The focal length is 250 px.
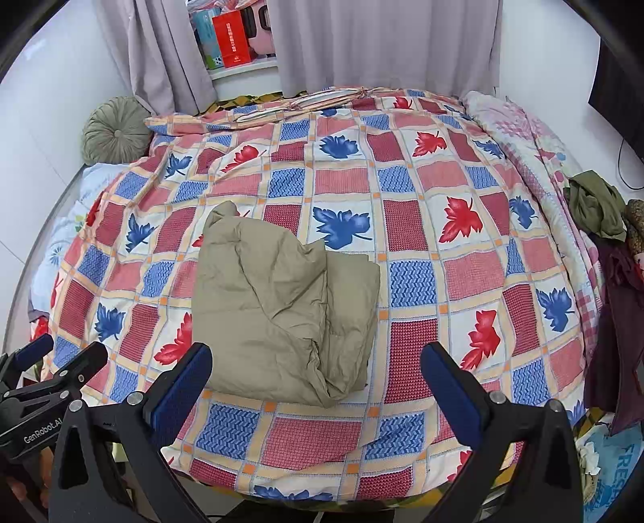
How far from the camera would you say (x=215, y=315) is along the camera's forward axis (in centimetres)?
36.4

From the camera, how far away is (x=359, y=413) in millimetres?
358

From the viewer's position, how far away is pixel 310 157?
0.638 m

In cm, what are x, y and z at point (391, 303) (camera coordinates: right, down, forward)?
(14.5, 5.4, 45.6)

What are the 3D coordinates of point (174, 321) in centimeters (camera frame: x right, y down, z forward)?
(-30.4, 10.1, 46.8)

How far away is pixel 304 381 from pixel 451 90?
1.348 metres

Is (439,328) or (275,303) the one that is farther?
(439,328)

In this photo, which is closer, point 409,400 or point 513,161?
point 409,400

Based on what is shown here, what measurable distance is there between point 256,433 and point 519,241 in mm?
715

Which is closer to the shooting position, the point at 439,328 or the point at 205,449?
the point at 205,449

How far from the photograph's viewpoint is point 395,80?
0.808 m

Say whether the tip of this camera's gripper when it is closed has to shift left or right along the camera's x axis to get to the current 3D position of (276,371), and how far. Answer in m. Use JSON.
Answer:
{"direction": "left", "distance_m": 0.055}

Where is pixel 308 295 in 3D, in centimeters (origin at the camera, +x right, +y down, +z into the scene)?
(-1.0, 3.0, 36.9)

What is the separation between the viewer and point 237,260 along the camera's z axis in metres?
0.389

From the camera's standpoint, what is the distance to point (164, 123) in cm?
72.9

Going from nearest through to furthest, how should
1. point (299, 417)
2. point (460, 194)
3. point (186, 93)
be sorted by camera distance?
point (299, 417), point (460, 194), point (186, 93)

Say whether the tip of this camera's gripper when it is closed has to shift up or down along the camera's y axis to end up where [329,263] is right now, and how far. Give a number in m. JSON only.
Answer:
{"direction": "up", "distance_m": 0.055}

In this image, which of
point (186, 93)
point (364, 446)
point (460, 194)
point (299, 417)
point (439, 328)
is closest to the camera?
point (364, 446)

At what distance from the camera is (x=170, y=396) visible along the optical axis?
0.227 ft

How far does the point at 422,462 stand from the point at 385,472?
0.063 m

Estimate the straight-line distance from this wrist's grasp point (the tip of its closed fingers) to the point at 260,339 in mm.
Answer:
229

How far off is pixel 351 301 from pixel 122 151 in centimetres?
111.0

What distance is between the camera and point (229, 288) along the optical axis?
376 millimetres

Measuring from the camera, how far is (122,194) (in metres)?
0.584

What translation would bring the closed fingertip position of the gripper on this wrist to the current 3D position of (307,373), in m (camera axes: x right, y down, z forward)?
(-0.012, 0.100, 0.197)

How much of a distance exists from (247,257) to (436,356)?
333mm

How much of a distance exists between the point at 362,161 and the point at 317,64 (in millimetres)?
554
